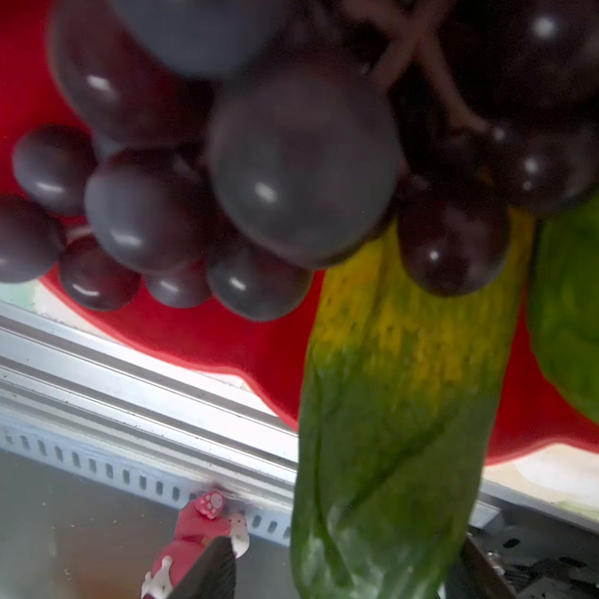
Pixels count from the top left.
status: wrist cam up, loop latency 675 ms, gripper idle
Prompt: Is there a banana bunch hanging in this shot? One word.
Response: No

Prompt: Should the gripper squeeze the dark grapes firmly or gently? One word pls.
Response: Gently

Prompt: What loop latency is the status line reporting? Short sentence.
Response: The loop latency is 675 ms.

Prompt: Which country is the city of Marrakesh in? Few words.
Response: It's in Morocco

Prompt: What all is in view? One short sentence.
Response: Dark grapes, a green and yellow cucumber-like item, part of another green item, a red tray, a small pink and white figure, metal rails and dark gripper fingers.

